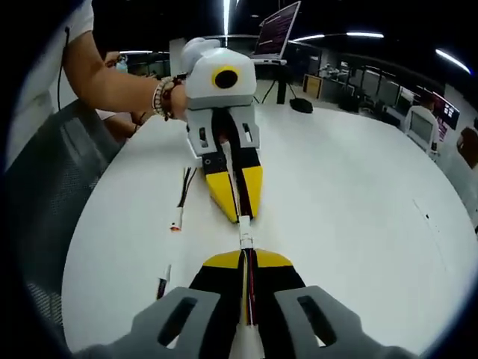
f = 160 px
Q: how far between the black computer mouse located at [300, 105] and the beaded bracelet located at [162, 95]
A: Around 15.7 inches.
